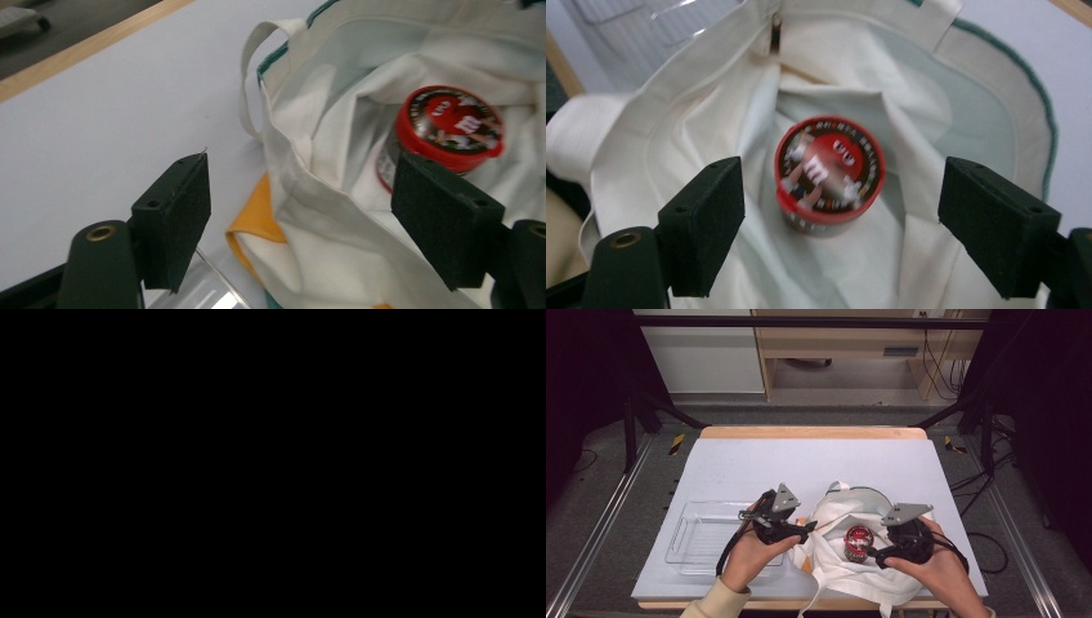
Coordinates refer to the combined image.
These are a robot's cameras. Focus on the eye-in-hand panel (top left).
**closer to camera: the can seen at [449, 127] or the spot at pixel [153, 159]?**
can seen at [449, 127]

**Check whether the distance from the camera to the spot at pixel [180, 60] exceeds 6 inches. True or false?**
True

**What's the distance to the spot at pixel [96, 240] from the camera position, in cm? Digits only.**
6.2

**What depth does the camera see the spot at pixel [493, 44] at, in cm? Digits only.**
23.6

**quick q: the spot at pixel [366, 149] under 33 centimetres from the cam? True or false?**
True

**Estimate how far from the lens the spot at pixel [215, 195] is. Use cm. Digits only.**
24.3

